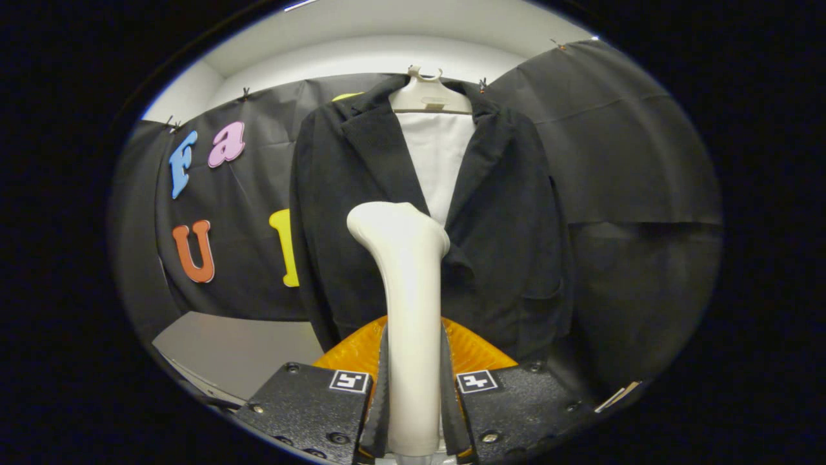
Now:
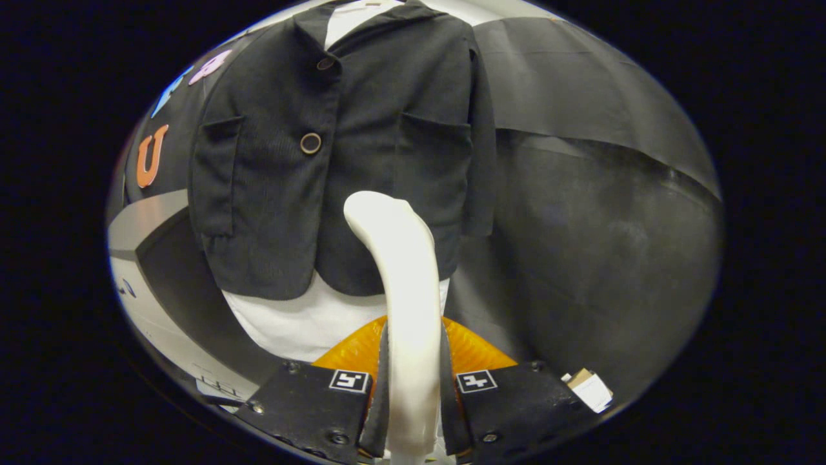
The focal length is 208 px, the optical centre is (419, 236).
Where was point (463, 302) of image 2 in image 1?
hidden
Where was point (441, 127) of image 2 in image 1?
[549, 292]
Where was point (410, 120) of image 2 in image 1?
[530, 294]
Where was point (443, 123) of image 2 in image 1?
[549, 288]
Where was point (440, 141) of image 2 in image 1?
[547, 300]
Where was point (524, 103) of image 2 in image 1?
[576, 190]
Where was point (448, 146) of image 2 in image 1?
[552, 301]
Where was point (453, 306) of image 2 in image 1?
hidden
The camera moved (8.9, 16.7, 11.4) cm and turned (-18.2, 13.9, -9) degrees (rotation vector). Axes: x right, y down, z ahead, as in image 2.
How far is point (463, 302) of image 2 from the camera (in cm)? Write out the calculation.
Match in image 1: hidden, so can't triangulate
Depth by eye ≈ 75.8 cm
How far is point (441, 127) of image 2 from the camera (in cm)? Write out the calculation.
Match in image 1: (549, 292)
Lens distortion: too large to triangulate
Depth by eye ≈ 20.0 cm
